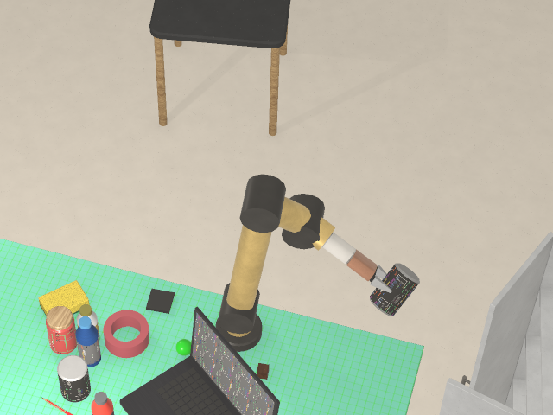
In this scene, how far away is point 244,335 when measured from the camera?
12.087 feet

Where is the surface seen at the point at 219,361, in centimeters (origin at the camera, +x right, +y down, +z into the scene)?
(-14.0, 37.7, 354.2)

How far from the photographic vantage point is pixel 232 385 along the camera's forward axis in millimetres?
3537

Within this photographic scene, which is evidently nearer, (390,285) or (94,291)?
(390,285)

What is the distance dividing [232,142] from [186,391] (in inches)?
59.67

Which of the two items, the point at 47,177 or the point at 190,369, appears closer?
the point at 190,369

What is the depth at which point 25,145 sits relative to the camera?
493.1 centimetres

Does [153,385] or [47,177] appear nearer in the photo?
[153,385]

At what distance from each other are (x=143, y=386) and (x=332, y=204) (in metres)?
1.378

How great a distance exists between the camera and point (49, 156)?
490.5 centimetres

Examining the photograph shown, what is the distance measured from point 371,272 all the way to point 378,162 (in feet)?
5.029

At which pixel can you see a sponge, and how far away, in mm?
[65,298], 3742 mm

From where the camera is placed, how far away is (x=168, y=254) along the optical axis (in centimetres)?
466.8

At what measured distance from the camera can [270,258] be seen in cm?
466.7

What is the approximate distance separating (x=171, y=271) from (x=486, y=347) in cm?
132.8

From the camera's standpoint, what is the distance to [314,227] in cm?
342.0

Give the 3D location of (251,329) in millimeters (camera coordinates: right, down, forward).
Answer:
(-62, 306, 3622)

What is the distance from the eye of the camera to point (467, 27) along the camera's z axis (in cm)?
532.6
